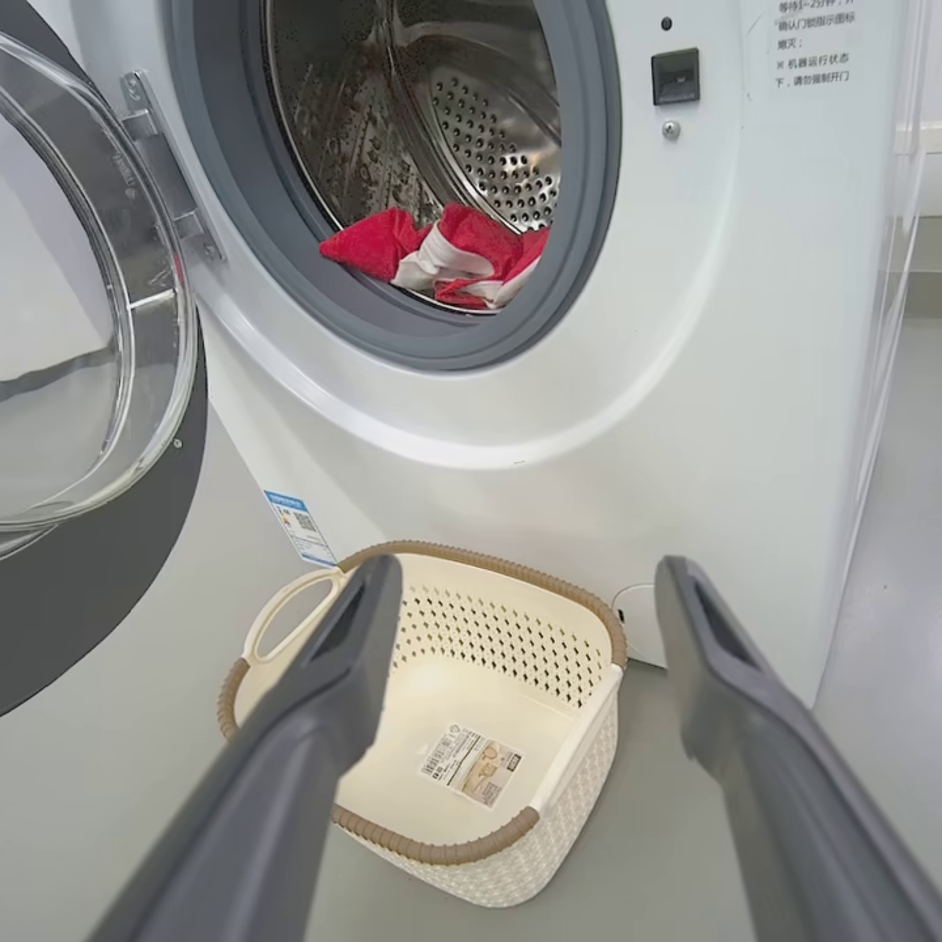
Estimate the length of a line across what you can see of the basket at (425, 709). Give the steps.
Physical size ~ 24.0 cm
Edges: (362, 844), (497, 558)
Size in the image = sqrt((497 - 362)**2 + (844 - 558)**2) = 316 px
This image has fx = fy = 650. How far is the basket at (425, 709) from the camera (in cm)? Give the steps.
Depth = focal length * physical size / size in the image = 650 * 24.0 / 316 = 49.4 cm
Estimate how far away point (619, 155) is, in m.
0.339
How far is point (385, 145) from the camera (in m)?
0.671
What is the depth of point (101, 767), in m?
0.640
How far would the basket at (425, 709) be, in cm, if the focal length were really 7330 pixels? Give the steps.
Depth = focal length * physical size / size in the image = 7330 * 24.0 / 316 = 556.7 cm
